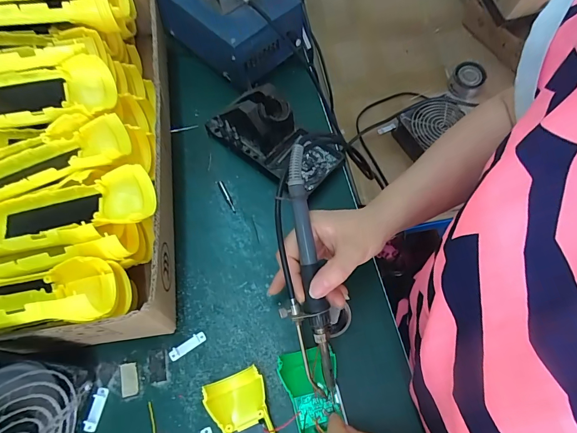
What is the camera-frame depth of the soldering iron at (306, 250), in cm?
29.9
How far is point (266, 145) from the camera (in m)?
0.373
